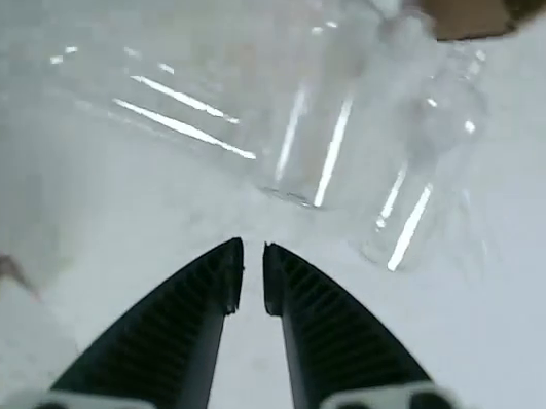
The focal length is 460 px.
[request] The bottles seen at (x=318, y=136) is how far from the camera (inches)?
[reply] Along the camera's viewing axis, the bottles seen at (x=318, y=136) is 9.8 in out.
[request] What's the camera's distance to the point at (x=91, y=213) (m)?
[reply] The distance from the camera to the point at (x=91, y=213) is 0.217 m.
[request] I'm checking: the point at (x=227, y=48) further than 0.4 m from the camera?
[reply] no
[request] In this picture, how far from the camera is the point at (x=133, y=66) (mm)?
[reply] From the viewpoint of this photo, the point at (x=133, y=66) is 211 mm away.
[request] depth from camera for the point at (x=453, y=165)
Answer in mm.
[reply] In this image, the depth of the point at (x=453, y=165) is roughly 284 mm.
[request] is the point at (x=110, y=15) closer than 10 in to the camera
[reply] yes
